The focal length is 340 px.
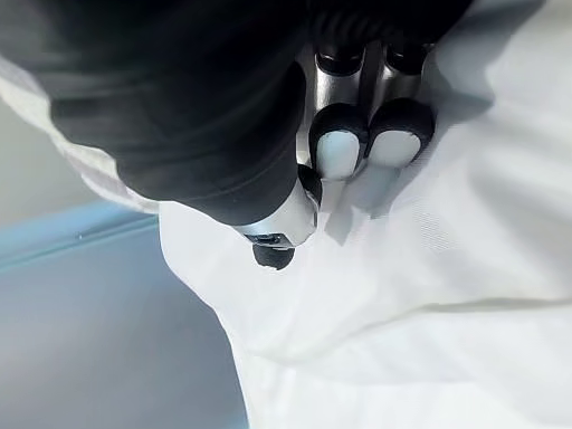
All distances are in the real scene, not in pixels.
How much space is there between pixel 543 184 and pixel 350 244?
0.249 feet

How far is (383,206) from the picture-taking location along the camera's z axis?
0.421ft

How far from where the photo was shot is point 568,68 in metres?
0.07

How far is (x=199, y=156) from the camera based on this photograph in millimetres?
64

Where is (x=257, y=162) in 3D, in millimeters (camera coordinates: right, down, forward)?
(-6, -11, 70)

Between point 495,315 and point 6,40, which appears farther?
point 495,315

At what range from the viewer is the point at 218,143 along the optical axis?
6.3cm

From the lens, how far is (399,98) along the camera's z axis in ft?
0.36

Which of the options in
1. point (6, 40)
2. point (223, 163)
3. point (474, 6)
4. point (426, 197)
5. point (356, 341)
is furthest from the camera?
point (356, 341)

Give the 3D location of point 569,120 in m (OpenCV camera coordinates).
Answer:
(0.062, -0.021, 0.074)

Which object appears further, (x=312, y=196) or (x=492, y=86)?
(x=312, y=196)

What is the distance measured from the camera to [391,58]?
0.11m

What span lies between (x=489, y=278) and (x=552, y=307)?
0.049 feet

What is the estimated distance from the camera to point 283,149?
0.07 meters

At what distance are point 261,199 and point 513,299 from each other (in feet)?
0.23

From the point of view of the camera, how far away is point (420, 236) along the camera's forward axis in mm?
113

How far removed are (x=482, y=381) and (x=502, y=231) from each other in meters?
0.05

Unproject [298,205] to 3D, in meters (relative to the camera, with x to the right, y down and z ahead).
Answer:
(0.004, -0.003, 0.100)

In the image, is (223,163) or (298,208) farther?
(298,208)

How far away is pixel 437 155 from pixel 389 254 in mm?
40

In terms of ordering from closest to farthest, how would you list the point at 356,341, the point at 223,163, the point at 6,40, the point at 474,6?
the point at 6,40 < the point at 223,163 < the point at 474,6 < the point at 356,341

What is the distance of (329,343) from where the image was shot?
0.567 ft
